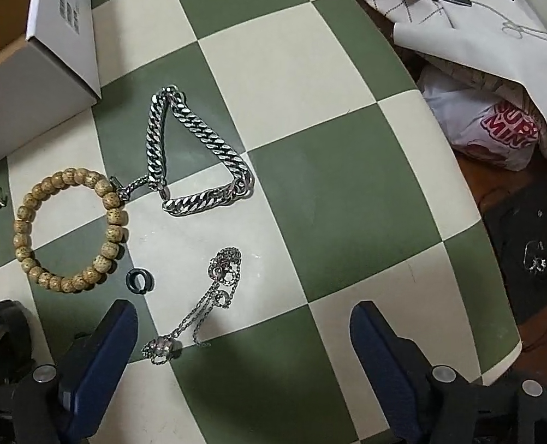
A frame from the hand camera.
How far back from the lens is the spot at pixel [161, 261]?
163 millimeters.

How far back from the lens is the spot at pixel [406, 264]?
158 millimeters.

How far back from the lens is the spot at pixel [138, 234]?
165 millimeters.

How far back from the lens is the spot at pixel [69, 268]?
164 millimeters.

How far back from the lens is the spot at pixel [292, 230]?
162 millimeters.

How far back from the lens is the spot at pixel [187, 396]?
153 millimeters.

